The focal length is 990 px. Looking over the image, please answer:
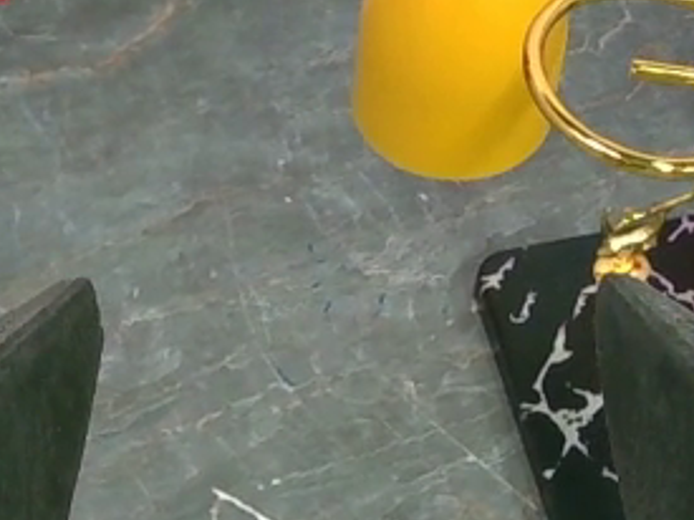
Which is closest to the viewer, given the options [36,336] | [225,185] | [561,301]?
[36,336]

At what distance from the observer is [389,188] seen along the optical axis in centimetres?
53.1

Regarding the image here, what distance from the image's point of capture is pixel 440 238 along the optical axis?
51.7cm

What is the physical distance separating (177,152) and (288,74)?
8.2cm

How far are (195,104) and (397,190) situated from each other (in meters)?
0.13

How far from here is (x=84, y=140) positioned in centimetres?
54.3

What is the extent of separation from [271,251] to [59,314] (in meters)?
0.38

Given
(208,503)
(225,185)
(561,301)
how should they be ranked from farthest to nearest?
(225,185) → (561,301) → (208,503)

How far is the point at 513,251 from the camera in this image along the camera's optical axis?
49.2 cm

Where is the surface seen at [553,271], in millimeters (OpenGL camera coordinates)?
(102, -5, -486)

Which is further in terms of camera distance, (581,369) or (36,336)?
(581,369)

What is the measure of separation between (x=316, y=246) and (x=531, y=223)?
0.375ft

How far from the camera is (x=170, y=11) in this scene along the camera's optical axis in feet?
1.94

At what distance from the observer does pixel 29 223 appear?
0.52 metres

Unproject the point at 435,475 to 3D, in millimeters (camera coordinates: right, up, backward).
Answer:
(40, -97, -455)

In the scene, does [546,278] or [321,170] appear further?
[321,170]

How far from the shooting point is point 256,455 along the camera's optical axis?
45.7cm

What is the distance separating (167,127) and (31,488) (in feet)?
1.46

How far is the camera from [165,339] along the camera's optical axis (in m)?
0.48

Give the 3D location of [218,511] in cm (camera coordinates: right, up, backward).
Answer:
(-5.7, -11.0, -44.5)

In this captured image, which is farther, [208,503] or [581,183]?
[581,183]

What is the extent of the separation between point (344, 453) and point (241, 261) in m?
0.11

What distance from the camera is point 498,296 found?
479 millimetres
